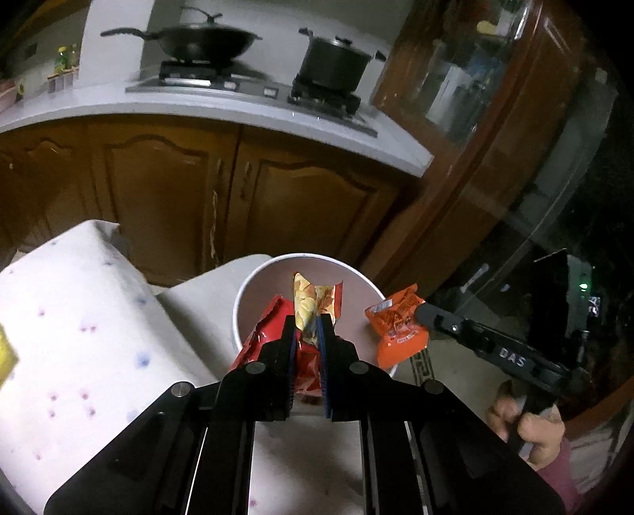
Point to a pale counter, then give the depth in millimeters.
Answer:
(222, 107), 427 millimeters

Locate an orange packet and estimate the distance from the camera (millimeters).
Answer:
(396, 333), 197 millimeters

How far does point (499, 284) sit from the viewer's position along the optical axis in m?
0.850

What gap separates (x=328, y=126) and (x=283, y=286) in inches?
15.68

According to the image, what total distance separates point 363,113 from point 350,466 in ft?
3.474

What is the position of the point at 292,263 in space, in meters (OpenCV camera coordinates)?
(-0.018, 0.005, 0.328)

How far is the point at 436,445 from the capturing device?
0.044 meters

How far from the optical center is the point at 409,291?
21.7 centimetres

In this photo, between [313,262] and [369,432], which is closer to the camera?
[369,432]

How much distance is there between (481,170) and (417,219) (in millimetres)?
233

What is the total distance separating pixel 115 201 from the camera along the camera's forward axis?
56.8 centimetres

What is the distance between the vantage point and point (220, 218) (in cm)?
66.9

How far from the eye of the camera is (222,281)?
53.0 cm

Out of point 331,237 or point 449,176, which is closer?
point 449,176

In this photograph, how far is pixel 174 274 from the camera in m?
0.843

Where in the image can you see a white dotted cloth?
[75, 325]

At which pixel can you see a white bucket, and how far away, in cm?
(254, 285), 28.5 cm

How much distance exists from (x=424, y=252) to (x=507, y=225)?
0.529 metres

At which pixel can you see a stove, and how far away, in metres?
(254, 85), 0.553 metres

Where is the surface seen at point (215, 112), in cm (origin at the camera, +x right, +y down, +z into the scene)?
(-19.5, -31.7, 42.8)

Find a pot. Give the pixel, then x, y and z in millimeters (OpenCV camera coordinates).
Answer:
(337,60), at (93, -598, 541)

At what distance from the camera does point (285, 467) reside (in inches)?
6.83

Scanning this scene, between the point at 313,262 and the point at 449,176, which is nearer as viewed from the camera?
the point at 313,262
